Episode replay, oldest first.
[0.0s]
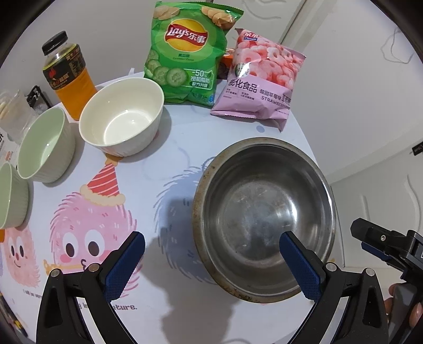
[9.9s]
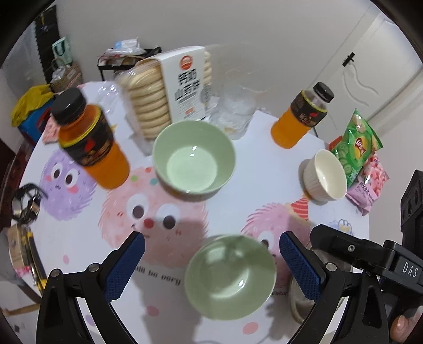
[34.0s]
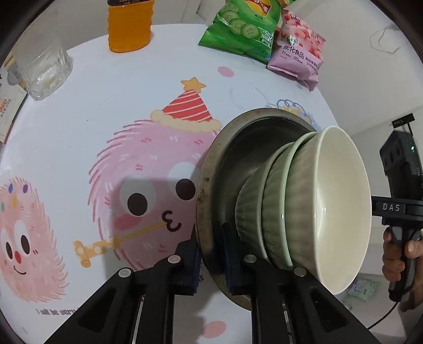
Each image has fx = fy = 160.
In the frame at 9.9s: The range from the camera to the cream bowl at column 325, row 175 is 33.0 centimetres.
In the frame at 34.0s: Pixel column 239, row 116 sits 11.4 centimetres from the camera.
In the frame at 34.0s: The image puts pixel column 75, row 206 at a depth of 11.1 centimetres.
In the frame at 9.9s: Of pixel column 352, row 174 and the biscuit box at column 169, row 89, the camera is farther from pixel column 352, row 174.
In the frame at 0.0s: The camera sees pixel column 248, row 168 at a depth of 19.7 centimetres.
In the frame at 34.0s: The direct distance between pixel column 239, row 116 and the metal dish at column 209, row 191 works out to 6.3 centimetres.
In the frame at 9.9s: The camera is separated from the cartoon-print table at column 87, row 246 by 19.3 centimetres.
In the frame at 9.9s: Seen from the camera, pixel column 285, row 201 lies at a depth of 29.2 centimetres.
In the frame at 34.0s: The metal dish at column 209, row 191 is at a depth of 9.8 centimetres.
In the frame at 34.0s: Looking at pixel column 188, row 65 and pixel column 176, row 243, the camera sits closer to pixel column 176, row 243.
